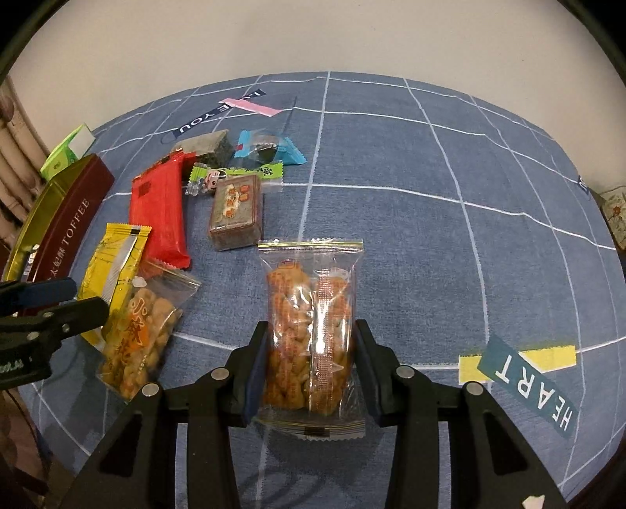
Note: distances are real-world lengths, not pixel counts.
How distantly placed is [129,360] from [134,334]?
1.6 cm

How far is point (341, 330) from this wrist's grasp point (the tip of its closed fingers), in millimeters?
29

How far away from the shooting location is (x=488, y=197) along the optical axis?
0.168m

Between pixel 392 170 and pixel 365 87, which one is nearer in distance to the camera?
pixel 392 170

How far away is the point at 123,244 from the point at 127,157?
0.207 meters

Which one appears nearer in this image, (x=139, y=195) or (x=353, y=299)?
(x=353, y=299)

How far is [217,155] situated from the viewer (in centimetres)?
17.8

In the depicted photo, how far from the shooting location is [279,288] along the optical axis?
113 millimetres

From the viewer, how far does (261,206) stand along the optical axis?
0.157 m

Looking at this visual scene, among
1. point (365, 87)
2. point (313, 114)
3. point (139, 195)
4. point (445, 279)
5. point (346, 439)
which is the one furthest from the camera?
point (365, 87)

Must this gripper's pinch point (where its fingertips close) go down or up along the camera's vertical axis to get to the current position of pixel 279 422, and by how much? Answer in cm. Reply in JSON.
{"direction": "down", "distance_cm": 3.7}

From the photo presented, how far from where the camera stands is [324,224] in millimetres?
161

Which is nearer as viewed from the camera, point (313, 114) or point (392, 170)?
point (392, 170)

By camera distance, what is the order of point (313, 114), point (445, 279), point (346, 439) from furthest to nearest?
point (313, 114) > point (445, 279) > point (346, 439)

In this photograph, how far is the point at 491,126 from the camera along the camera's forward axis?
0.761ft

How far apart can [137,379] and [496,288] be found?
0.772ft

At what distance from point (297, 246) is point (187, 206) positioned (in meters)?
0.117

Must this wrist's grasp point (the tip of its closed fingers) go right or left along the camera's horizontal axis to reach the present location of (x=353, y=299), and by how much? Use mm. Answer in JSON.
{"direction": "right", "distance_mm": 18}

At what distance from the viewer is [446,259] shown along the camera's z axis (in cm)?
14.3

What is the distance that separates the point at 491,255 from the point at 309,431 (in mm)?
165

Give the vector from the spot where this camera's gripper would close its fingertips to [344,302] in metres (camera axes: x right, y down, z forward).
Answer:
(0.014, -0.020, -0.020)

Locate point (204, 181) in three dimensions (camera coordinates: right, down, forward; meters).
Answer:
(-0.085, -0.066, 0.169)

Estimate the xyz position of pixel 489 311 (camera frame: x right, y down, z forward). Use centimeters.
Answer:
(11.5, 3.0, 12.4)

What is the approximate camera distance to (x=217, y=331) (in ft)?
0.429

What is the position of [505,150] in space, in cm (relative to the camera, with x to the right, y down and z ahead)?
(24.5, -14.6, 20.5)

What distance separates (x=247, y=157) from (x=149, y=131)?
0.263 meters

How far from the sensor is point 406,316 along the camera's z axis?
5.06 inches
